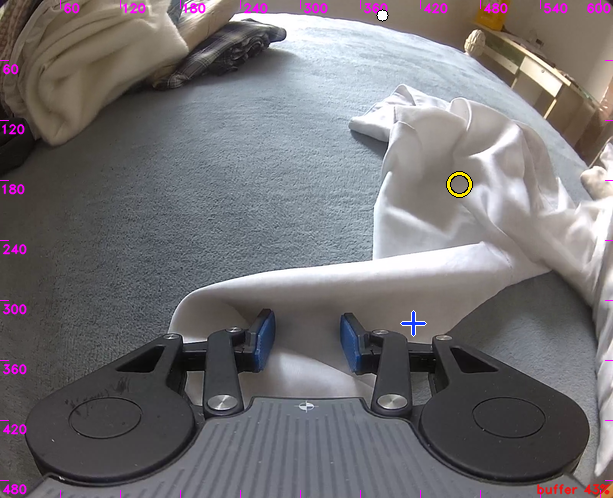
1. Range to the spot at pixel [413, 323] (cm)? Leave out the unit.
15.2
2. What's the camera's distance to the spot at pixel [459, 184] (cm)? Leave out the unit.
21.9
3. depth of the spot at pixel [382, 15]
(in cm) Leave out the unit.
114.7
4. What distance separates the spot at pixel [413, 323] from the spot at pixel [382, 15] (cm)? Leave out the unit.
171.5
